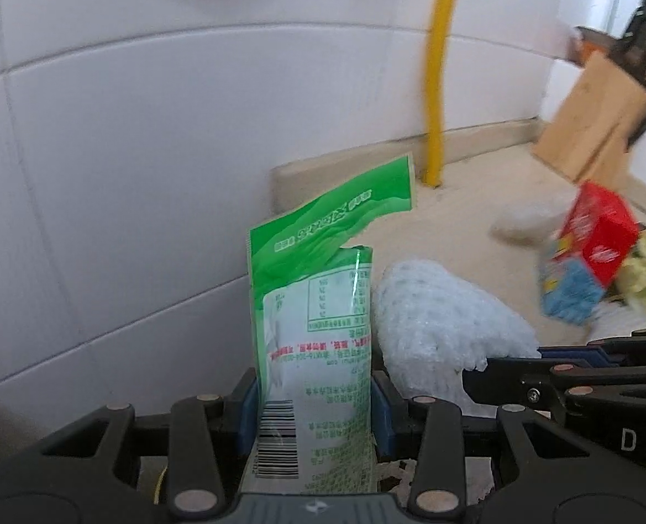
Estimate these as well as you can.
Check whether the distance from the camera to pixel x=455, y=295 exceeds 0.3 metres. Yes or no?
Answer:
no
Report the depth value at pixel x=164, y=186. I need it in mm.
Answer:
311 millimetres
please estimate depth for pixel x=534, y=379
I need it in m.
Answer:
0.130 metres
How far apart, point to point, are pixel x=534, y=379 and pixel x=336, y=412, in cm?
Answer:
7.3 centimetres
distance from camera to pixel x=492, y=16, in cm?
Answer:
43.7 centimetres
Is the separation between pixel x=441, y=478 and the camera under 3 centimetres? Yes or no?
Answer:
no
